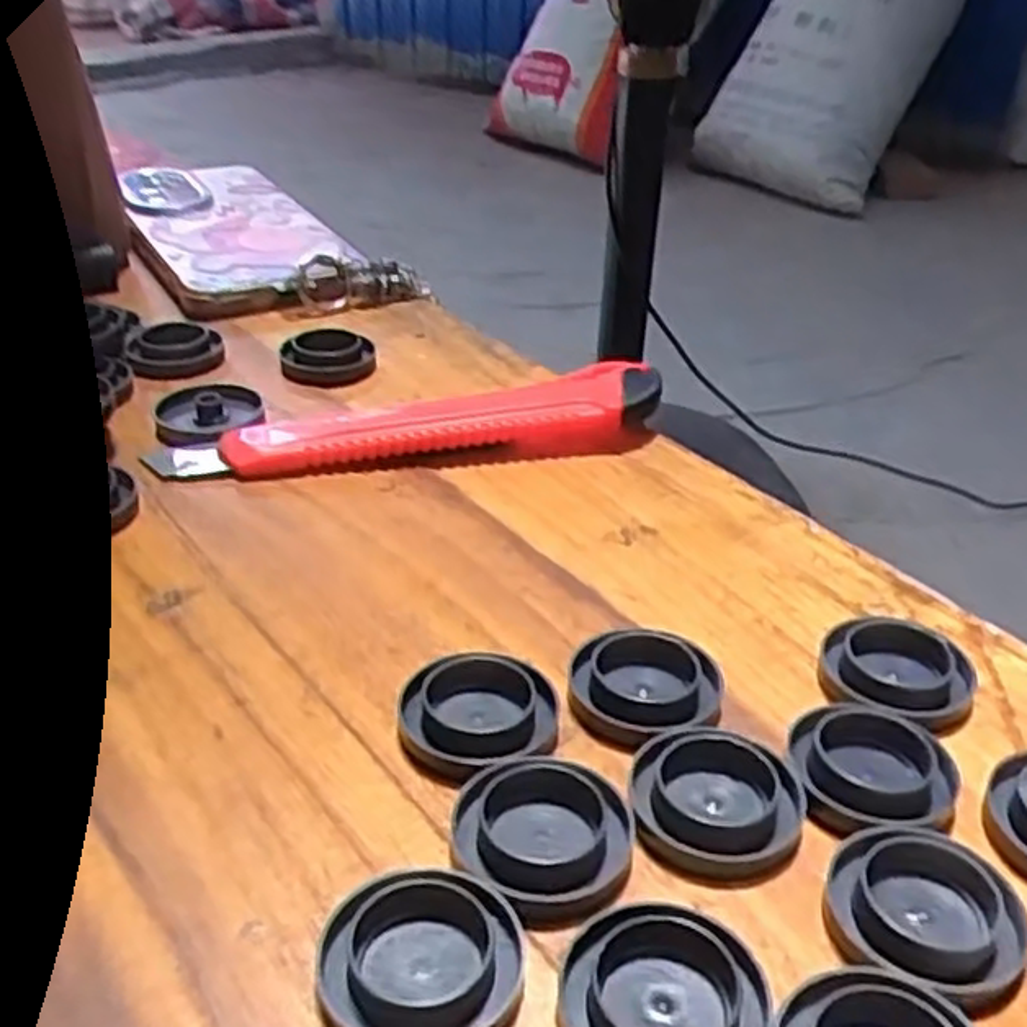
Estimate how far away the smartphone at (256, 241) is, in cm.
47.9
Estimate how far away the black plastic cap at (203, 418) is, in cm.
34.1
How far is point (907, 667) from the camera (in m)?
0.236
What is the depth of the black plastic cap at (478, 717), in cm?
22.2
